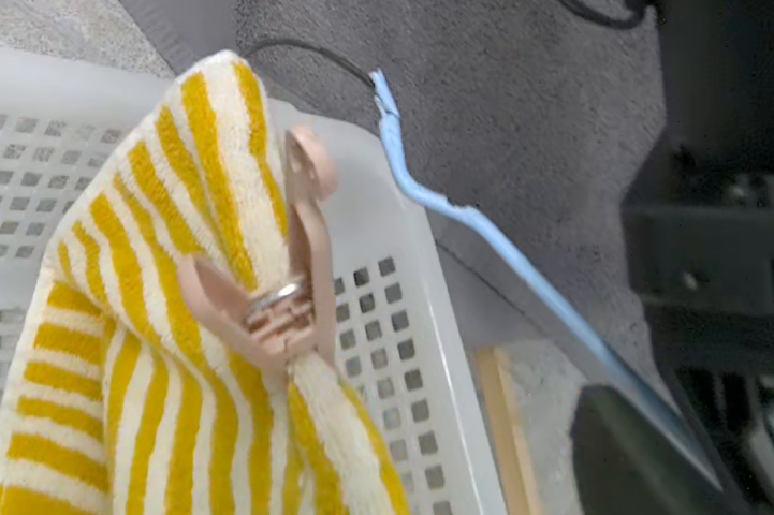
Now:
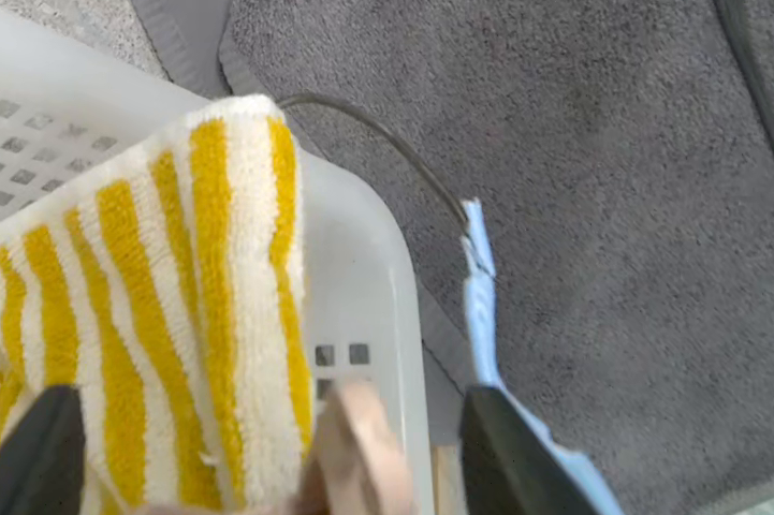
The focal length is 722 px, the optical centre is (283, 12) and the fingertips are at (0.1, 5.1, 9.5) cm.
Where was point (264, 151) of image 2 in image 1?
[233, 84]
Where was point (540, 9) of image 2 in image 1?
out of view
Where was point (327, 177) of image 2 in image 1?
[332, 130]
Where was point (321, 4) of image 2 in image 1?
out of view
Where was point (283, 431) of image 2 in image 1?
[276, 249]
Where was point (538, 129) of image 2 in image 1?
[512, 52]
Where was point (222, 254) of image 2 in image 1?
[216, 153]
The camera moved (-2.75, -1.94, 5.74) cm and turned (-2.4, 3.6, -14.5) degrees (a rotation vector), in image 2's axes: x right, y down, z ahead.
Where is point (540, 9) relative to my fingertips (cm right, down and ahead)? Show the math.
In image 1: out of view, so can't triangulate
Depth ≈ 30.4 cm
Right of the camera = (x - centre x) × depth / focal length = (540 - 283) × 30.4 / 722 = 10.8 cm
Down from the camera = (y - centre y) × depth / focal length = (9 - 12) × 30.4 / 722 = -0.1 cm
Offset = (right, down, depth) - fingertips = (10.8, -0.1, 30.4) - (0.1, 5.1, 9.5) = (10.7, -5.2, 20.9) cm
Would the fingertips close on that exact spot? no
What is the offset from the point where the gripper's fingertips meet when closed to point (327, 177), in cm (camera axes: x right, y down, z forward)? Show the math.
In image 1: (332, 130)
Lens distortion: small
Corrected for the turn = (332, 130) rotated by (2.4, -3.6, 14.5) degrees = (260, 102)
Disparity in y = 102 - 177 = -75 px
Pixels from centre = 102 - 12 = 90 px
Depth = (focal length × move down - pixels from centre × move ahead) / disparity = (722 × (-1.94) - 90 × 5.74) / (-75) = (-1400.68 - 516.6) / (-75) = -1917.28 / (-75) = 25.6 cm
Right of the camera ≈ 1.6 cm
Down from the camera ≈ 5.5 cm
Offset = (right, down, depth) - fingertips = (1.6, 5.5, 25.6) - (0.1, 5.1, 9.5) = (1.5, 0.4, 16.1) cm
Would the fingertips close on that exact spot? no
